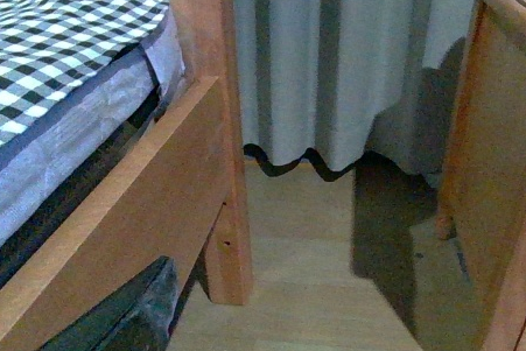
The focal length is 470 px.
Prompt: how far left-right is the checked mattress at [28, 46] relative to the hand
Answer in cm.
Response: left 21 centimeters

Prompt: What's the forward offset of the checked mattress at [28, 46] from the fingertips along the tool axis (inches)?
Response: roughly 10 inches

